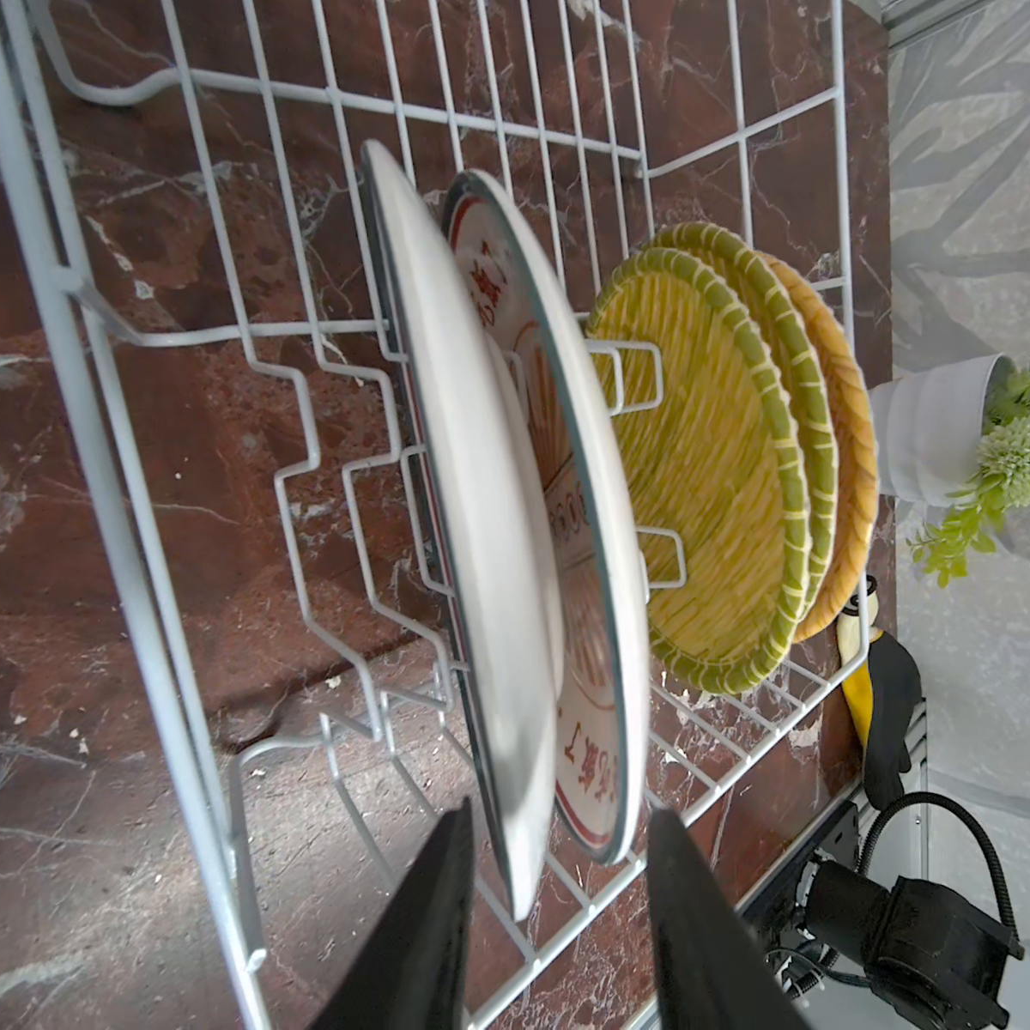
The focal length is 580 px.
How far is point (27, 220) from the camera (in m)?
0.104
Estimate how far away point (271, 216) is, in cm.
23.0
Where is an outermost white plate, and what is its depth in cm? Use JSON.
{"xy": [601, 560], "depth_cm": 10.9}
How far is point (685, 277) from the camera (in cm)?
21.3
